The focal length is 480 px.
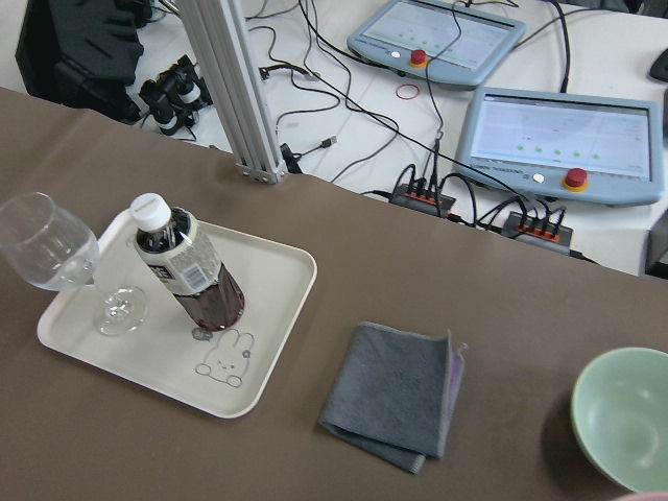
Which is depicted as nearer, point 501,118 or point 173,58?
point 501,118

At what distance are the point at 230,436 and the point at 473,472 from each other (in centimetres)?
24.9

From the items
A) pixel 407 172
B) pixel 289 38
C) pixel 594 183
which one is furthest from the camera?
pixel 289 38

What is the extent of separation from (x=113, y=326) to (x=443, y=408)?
1.316ft

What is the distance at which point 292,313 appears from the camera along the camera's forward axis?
22.73 inches

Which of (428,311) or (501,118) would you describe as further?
(501,118)

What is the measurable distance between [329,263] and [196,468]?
27.3cm

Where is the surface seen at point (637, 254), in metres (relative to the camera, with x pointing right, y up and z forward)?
(0.427, -0.007, 0.681)

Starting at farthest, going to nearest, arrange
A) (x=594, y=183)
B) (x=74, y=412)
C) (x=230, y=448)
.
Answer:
(x=594, y=183) > (x=74, y=412) > (x=230, y=448)

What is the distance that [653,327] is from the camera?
1.717 ft

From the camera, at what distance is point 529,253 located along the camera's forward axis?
23.16 inches

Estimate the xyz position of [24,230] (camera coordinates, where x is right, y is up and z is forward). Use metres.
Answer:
(-0.298, 0.018, 0.462)

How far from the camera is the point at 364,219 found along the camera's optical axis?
64.2 centimetres

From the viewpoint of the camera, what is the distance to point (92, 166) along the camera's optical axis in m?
0.754

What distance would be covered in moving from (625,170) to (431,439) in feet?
1.712

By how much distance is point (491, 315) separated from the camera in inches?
21.69

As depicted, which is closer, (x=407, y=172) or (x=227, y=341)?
(x=227, y=341)

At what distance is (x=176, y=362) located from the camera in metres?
0.560

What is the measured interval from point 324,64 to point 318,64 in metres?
0.011

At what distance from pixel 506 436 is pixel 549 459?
0.140ft

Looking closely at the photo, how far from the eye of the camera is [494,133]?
0.803 metres

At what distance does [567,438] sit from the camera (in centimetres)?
47.4

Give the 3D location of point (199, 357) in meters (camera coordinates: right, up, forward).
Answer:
(-0.157, -0.126, 0.560)
